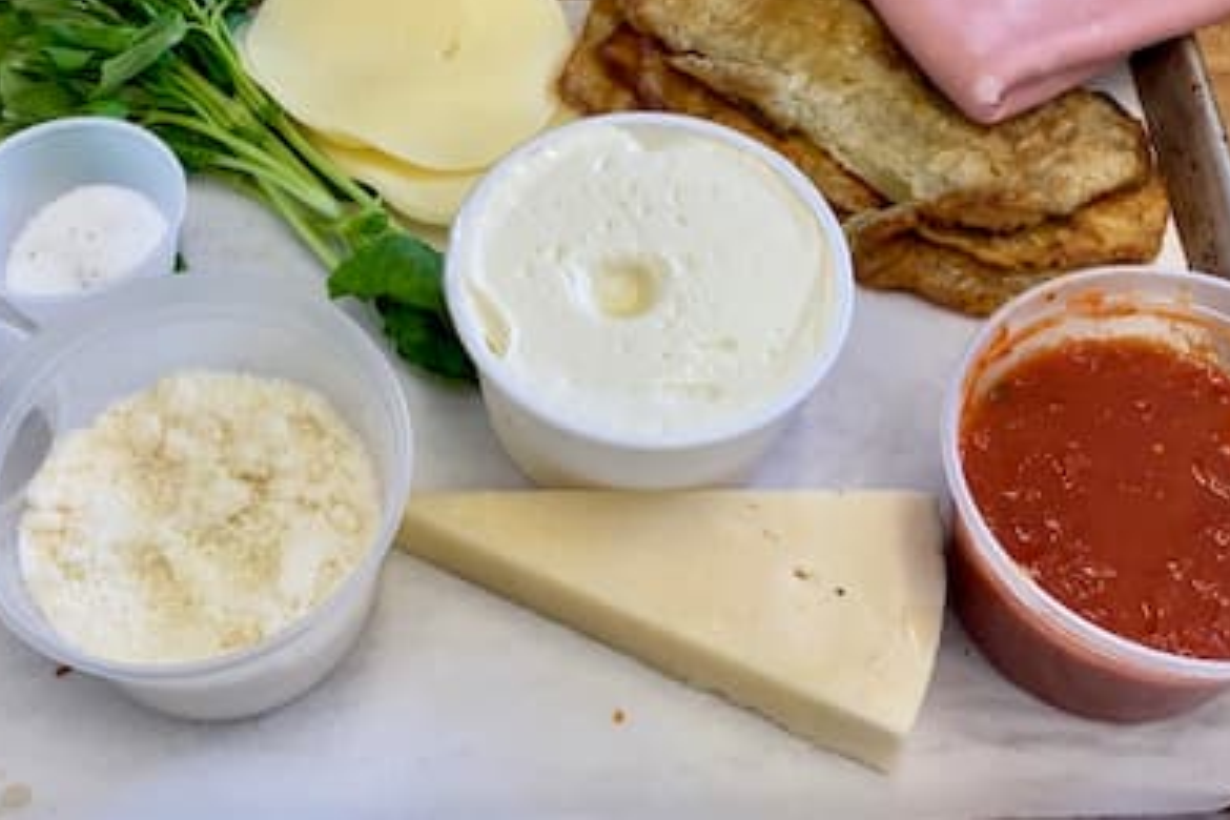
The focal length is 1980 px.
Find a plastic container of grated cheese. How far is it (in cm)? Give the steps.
Position in the image: (130, 367)
Edge pixels: (26, 641), (323, 301)
Size in pixels = √((323 − 26)² + (641 − 301)²) = 451 px
Physical size ≈ 11.9 cm
Depth = focal length × physical size / size in pixels = 1980 × 11.9 / 451 = 52.2 cm
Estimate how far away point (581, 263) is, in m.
0.517
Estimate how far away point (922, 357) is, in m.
0.562
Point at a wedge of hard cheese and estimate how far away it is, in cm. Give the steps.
Position in the image: (723, 591)
Edge pixels: (408, 515), (938, 641)
Size in pixels = √((938 − 408)² + (641 − 515)²) = 545 px
Physical size ≈ 13.9 cm
Depth = focal length × physical size / size in pixels = 1980 × 13.9 / 545 = 50.5 cm
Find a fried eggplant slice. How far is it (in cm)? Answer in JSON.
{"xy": [853, 70], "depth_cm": 57.9}
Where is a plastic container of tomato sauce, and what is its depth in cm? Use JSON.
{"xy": [1168, 477], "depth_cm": 49.4}
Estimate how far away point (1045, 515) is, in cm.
49.3
